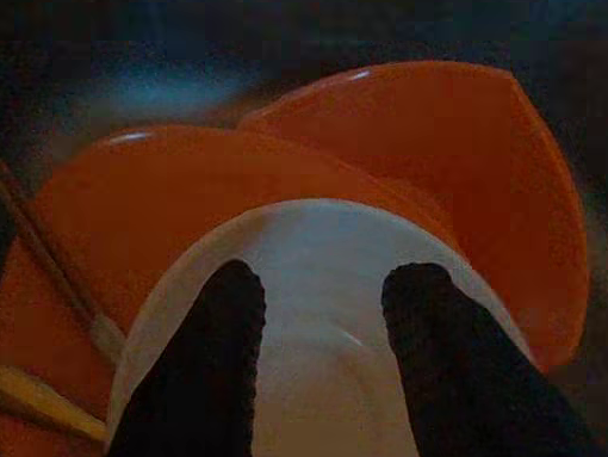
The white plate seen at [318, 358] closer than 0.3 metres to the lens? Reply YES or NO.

YES

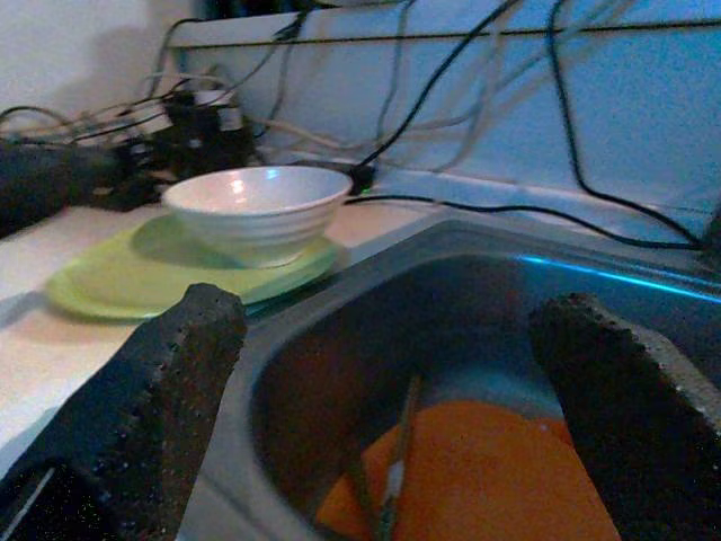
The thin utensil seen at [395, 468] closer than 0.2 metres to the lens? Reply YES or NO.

NO

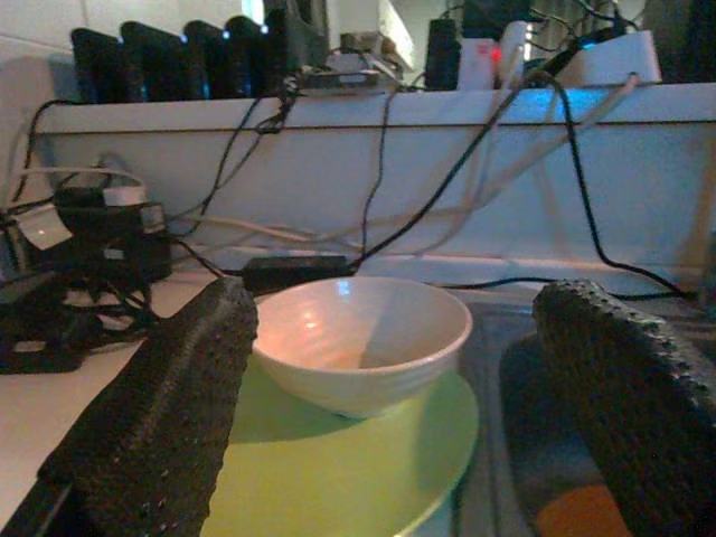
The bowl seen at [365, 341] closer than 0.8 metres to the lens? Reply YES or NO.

YES

